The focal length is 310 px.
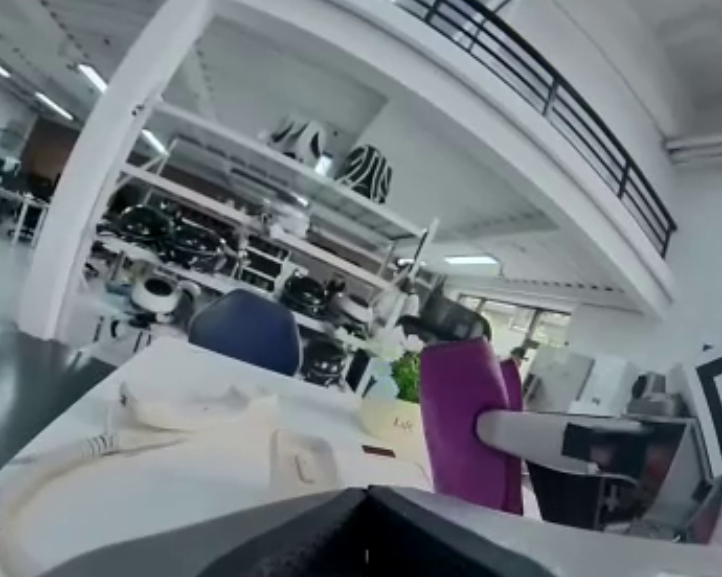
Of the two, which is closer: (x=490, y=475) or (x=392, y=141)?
(x=490, y=475)

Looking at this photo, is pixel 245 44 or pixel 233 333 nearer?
pixel 233 333

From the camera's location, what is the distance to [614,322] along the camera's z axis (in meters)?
3.303

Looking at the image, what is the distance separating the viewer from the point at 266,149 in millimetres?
1776

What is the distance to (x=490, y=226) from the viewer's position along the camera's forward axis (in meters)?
3.714

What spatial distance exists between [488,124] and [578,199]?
3.358 ft

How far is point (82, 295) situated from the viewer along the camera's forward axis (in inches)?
63.56

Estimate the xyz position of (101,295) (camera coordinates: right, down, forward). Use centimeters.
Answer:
(-175.0, 0.6, 179.6)

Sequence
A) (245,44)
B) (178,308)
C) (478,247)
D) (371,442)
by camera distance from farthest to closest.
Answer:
(478,247) > (245,44) > (178,308) > (371,442)

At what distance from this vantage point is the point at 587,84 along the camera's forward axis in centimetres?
249.9

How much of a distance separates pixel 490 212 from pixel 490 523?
3843 mm

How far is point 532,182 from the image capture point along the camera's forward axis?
2.186 m

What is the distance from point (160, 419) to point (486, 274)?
4924mm

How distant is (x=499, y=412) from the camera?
0.184 m

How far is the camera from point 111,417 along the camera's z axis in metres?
0.225

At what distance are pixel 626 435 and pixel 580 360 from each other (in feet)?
13.472

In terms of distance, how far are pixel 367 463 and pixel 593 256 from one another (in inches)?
127.82

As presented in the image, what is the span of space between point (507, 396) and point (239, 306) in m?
1.151

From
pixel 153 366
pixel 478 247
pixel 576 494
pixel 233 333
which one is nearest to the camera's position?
pixel 576 494

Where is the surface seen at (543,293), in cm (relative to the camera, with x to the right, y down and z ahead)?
(266.5, 3.0, 425.4)

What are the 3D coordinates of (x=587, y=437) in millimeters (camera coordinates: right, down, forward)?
(128, 81, 142)

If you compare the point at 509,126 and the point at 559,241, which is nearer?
the point at 509,126

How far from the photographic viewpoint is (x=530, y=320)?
432.5cm
